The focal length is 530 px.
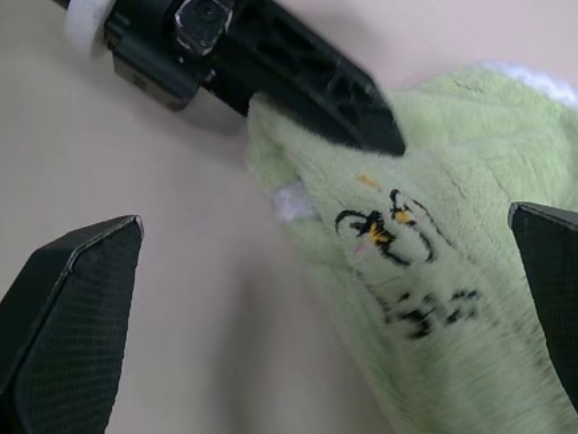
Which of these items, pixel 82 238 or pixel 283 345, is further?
pixel 283 345

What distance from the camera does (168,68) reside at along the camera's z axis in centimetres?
16.8

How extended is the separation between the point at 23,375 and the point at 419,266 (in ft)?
0.355

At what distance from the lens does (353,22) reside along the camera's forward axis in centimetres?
26.0

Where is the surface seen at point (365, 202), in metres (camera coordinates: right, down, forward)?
(0.024, -0.005, 0.170)

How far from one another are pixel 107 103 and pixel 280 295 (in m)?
0.096

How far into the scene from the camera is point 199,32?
15.8 cm

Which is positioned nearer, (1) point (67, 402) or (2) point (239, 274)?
(1) point (67, 402)

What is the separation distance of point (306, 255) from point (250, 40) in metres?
0.072

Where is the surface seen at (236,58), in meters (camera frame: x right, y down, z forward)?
(-0.017, -0.053, 0.172)

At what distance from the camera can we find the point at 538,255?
95 mm

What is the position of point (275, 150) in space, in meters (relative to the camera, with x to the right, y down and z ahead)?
(-0.005, -0.024, 0.186)

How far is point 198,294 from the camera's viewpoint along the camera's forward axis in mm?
161

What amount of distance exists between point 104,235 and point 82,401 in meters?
0.025

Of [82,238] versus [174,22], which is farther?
[174,22]

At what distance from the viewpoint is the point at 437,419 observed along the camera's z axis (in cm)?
13.5

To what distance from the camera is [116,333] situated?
8.8 centimetres

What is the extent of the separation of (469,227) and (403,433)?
0.060m

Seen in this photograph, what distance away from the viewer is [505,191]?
0.541 ft

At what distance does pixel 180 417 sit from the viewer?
14.3 cm

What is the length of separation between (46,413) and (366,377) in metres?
0.101
